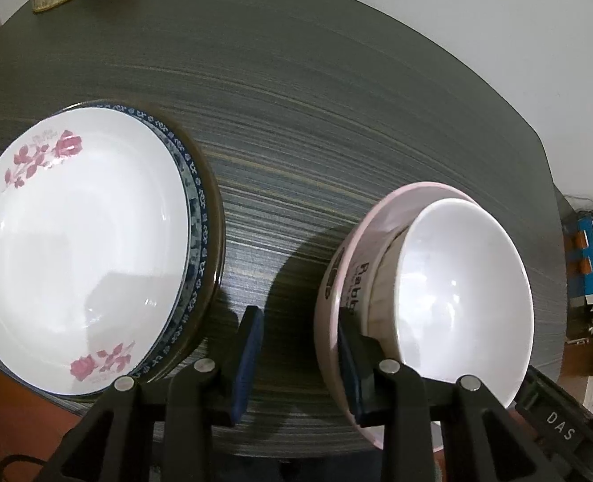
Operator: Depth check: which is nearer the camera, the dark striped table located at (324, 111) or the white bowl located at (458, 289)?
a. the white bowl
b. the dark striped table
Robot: a. the white bowl
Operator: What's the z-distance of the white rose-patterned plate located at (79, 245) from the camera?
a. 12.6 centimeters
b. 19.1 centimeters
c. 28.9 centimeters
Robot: a. 12.6 centimeters
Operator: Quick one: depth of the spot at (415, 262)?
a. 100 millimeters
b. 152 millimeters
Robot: b. 152 millimeters
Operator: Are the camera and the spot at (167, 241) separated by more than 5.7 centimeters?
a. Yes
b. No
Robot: a. Yes
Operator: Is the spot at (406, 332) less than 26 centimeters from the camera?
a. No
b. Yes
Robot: b. Yes
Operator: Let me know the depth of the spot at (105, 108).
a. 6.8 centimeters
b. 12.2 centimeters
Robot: b. 12.2 centimeters
